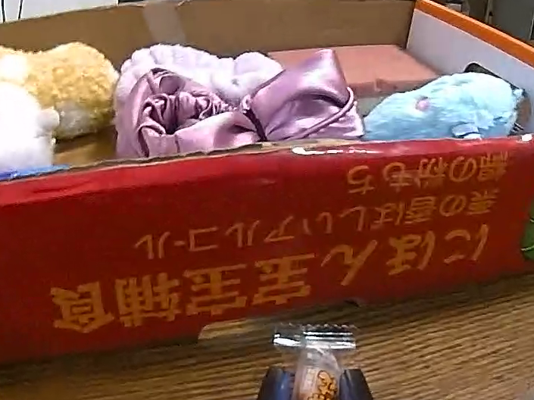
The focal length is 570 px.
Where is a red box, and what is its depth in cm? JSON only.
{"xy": [135, 250], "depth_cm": 16.1}
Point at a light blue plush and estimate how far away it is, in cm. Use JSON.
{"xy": [463, 107], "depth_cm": 26.1}
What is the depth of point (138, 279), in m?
0.17
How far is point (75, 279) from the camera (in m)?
0.16
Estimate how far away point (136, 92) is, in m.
0.26
